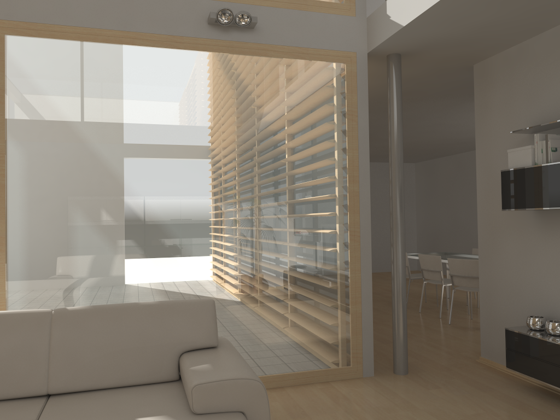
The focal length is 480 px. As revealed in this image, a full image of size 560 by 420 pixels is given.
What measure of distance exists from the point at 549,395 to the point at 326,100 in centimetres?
278

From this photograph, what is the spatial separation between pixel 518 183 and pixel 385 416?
1908 millimetres

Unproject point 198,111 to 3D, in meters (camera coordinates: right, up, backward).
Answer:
(-0.61, 0.75, -3.67)

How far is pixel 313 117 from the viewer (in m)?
3.93

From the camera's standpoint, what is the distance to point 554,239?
3609mm

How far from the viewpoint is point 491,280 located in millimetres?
4244

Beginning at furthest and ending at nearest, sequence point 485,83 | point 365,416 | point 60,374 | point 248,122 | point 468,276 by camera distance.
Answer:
point 468,276, point 485,83, point 248,122, point 365,416, point 60,374

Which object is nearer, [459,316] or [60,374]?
[60,374]

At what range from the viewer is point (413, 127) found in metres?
7.46

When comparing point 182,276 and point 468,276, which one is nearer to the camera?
point 182,276

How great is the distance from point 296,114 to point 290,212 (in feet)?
2.58

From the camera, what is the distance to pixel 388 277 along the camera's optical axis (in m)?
10.8

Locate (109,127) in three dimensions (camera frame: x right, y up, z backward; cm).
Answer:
(-123, 59, -348)

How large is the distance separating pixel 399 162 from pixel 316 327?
153cm

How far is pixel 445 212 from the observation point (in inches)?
435

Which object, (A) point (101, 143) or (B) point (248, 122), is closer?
(A) point (101, 143)

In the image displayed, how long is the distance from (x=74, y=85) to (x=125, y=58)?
0.40 m

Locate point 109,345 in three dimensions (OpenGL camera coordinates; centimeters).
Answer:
(-92, -73, -260)

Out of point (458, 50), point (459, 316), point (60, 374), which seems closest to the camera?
point (60, 374)

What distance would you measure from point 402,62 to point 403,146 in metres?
5.18

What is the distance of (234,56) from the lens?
148 inches

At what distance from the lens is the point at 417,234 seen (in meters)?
12.2

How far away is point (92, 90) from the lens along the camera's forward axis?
345 centimetres
